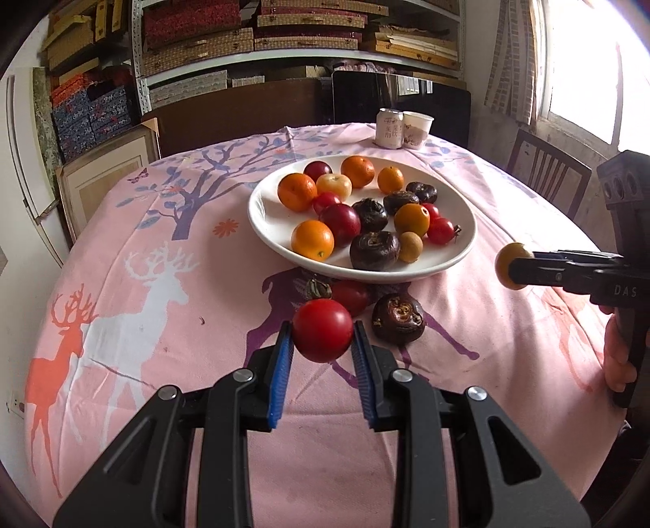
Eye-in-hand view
1. A caption banner slides in from one edge of the photo. From which edge, top or bottom, must it come to cover the paper cup before the red tomato near [322, 335]?
top
2. If you crop this photo a little at a time from the bottom edge, which of the red tomato near [322, 335] or the paper cup gets cut off first?
the red tomato
3. Subtracting the camera distance of the dark fruit near [398, 319] from that of the red tomato near [322, 335], is the result negative or positive?
negative
